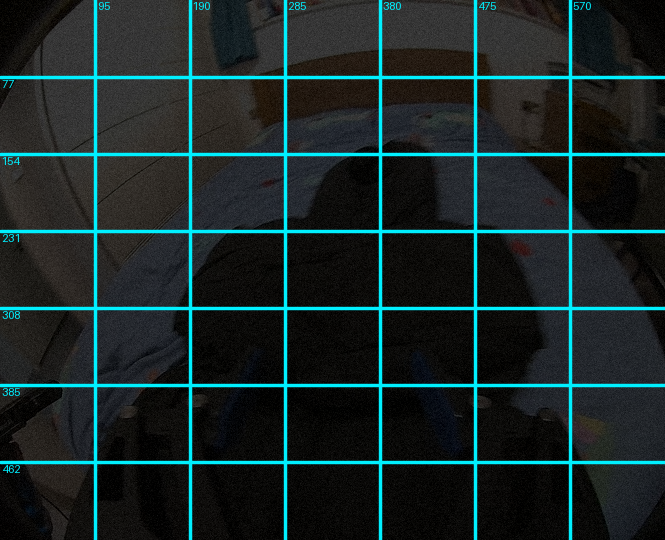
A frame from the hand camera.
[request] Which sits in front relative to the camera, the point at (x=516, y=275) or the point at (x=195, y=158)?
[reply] the point at (x=516, y=275)
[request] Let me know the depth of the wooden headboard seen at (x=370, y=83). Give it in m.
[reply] about 1.24 m
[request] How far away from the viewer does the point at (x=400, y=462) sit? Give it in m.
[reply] about 0.17 m
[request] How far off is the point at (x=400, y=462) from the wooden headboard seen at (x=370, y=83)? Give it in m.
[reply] about 1.77 m
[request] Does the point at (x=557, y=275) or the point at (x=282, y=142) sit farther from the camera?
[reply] the point at (x=282, y=142)
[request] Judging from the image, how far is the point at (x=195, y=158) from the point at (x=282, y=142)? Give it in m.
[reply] about 0.64 m
